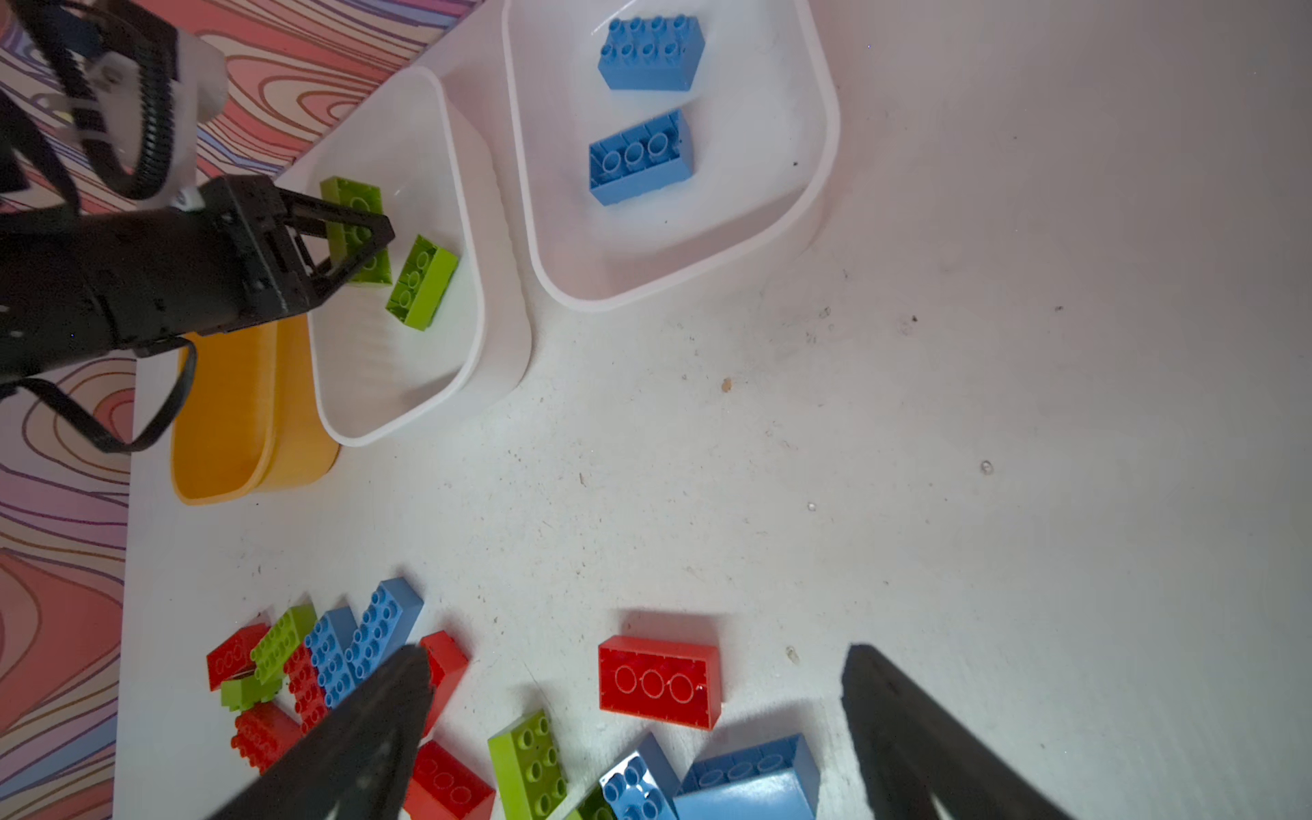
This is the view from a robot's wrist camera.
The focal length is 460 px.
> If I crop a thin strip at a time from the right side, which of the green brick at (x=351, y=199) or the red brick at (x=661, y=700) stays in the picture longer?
The green brick.
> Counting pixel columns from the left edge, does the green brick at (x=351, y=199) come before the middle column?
Yes.
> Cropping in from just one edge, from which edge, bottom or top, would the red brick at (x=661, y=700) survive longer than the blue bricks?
Top.
